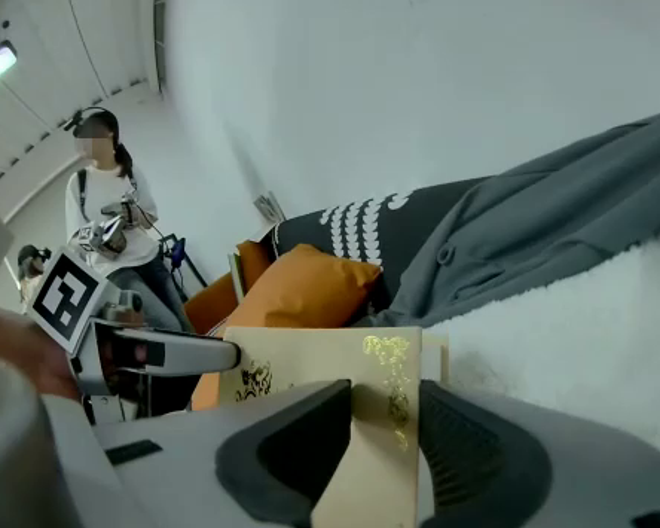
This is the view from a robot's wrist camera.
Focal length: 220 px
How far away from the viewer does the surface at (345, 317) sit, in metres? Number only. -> 0.435
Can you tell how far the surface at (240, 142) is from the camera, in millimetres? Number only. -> 940
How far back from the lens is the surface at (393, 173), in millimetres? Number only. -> 401
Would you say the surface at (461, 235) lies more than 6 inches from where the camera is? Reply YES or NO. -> YES
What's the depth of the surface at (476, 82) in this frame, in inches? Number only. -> 7.9
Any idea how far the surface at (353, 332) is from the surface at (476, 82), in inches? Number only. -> 13.0
